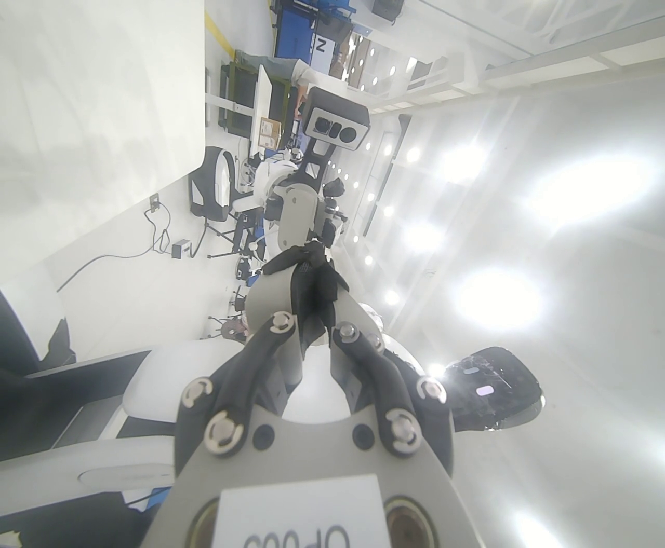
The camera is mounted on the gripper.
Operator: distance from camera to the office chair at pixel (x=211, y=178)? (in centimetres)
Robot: 202.2cm
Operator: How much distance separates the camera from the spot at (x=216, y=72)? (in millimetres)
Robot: 2419mm
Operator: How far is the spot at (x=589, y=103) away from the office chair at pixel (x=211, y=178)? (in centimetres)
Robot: 367.4cm
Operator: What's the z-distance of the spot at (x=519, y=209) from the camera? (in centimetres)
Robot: 263.7cm
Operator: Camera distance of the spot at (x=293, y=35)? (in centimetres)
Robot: 416.0cm
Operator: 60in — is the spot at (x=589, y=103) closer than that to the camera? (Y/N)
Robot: N
